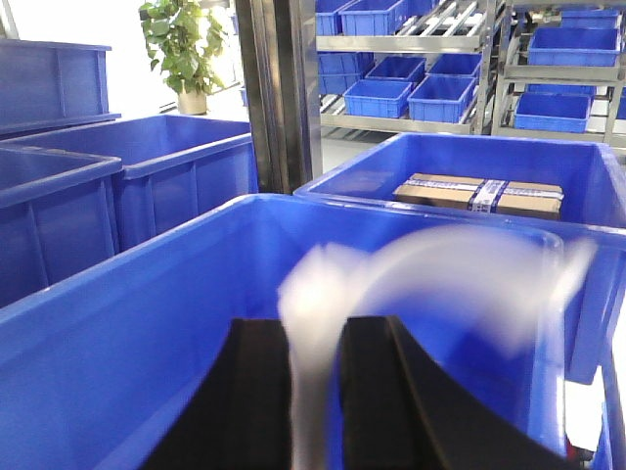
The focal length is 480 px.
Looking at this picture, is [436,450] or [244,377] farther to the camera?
[244,377]

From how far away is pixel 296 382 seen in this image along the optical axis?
0.113 meters

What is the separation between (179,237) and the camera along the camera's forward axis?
44.5cm

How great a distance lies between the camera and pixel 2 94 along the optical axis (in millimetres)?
961

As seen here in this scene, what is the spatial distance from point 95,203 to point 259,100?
12.59 inches

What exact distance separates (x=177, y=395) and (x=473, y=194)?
0.567m

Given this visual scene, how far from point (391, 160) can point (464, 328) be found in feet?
1.409

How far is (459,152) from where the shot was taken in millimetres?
902

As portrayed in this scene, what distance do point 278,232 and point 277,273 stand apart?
53mm

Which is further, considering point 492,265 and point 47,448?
point 492,265

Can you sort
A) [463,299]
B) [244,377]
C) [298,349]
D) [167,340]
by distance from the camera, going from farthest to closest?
[463,299] → [167,340] → [298,349] → [244,377]

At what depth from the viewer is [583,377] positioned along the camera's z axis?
0.513 m

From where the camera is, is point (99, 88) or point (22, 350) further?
point (99, 88)

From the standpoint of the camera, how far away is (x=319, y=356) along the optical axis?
0.120 metres

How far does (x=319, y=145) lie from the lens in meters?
0.904

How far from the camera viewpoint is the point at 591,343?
0.492m

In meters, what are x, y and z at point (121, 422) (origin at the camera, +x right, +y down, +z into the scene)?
(-0.160, 0.169, 0.404)

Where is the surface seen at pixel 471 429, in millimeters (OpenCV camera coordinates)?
(23, 32, 73)

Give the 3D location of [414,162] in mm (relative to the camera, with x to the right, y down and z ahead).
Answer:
(189, -106, 937)

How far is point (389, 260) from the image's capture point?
511mm

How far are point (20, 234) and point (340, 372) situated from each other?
0.554 m

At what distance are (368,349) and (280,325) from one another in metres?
0.021

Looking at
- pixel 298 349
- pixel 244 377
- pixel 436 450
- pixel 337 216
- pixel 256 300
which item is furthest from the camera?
pixel 256 300
